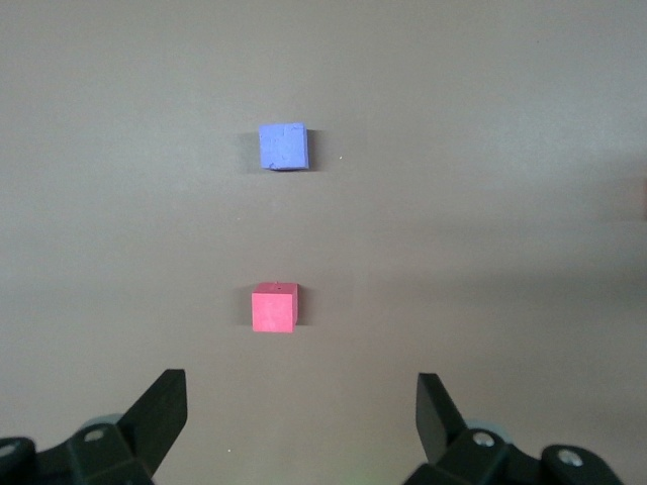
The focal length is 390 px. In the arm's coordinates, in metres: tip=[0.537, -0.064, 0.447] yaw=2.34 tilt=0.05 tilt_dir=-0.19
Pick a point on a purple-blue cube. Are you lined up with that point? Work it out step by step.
Purple-blue cube: pixel (284, 141)
Going straight down, the gripper lands at: (333, 252)
Offset right in the picture ≈ -0.061 m
Offset up in the picture ≈ 0.161 m
Picture right, in the arm's axes = (cos(yaw), sin(yaw)) = (cos(2.34), sin(2.34)) = (-0.696, 0.718)
Picture up, in the arm's axes = (-sin(yaw), cos(yaw)) = (-0.718, -0.696)
Move = offset right × picture right + offset up × picture up = -0.061 × (-0.696, 0.718) + 0.161 × (-0.718, -0.696) = (-0.073, -0.156) m
Target = tip + move = (0.537, -0.064) + (-0.073, -0.156) = (0.464, -0.220) m
Distance to move = √((-0.073)² + (-0.156)²) = 0.172 m
Lined up (within 0.02 m)? 0.172 ≥ 0.02, so no
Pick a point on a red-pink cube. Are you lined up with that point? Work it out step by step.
Red-pink cube: pixel (275, 302)
Going straight down, the gripper lands at: (333, 252)
Offset right in the picture ≈ -0.083 m
Offset up in the picture ≈ -0.066 m
Picture right, in the arm's axes = (cos(yaw), sin(yaw)) = (cos(2.34), sin(2.34)) = (-0.696, 0.718)
Picture up, in the arm's axes = (-sin(yaw), cos(yaw)) = (-0.718, -0.696)
Move = offset right × picture right + offset up × picture up = -0.083 × (-0.696, 0.718) + (-0.066) × (-0.718, -0.696) = (0.105, -0.014) m
Target = tip + move = (0.537, -0.064) + (0.105, -0.014) = (0.642, -0.078) m
Distance to move = √(0.105² + (-0.014)²) = 0.106 m
Lined up (within 0.02 m)? 0.106 ≥ 0.02, so no
